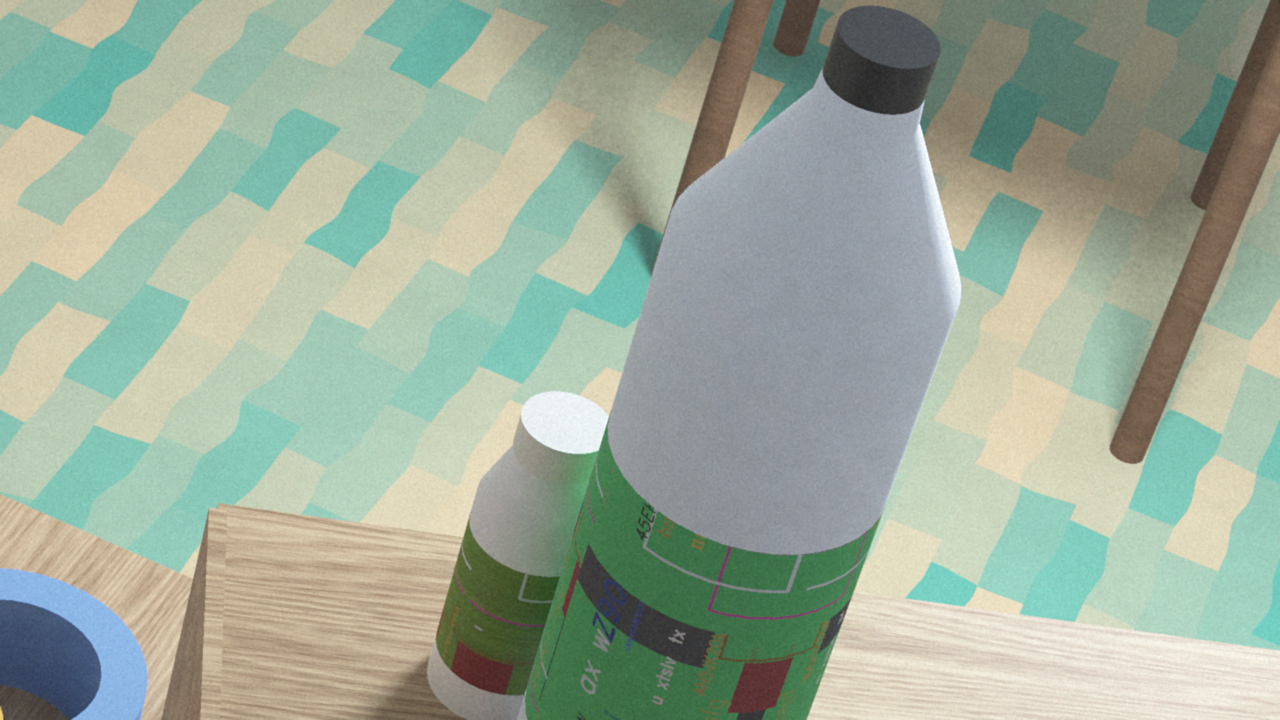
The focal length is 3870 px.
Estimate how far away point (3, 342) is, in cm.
277.2
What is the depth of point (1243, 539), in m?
2.939
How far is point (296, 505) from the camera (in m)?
2.711
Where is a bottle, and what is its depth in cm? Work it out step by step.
Location: (514, 558)
Opposite edges: (462, 539), (561, 569)
Apparent span = √((561 - 462)² + (569 - 539)²) = 103 px
Actual span ≈ 3.5 cm
Depth = focal length · actual span / apparent span = 3870 · 3.5 / 103 = 131.5 cm
